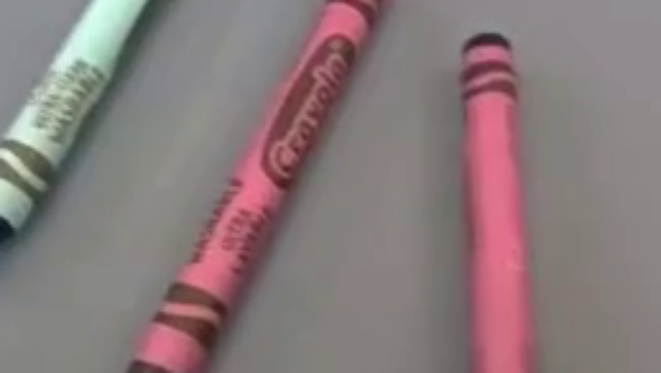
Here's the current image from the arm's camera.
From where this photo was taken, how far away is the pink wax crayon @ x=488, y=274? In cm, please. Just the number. 10.8
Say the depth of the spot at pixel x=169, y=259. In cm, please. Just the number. 12.1
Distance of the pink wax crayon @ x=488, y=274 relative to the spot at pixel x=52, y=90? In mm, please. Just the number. 70
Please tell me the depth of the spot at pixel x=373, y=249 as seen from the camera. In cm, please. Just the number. 11.9
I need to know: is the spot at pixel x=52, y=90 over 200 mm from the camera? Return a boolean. false
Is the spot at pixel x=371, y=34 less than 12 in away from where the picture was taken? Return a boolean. true
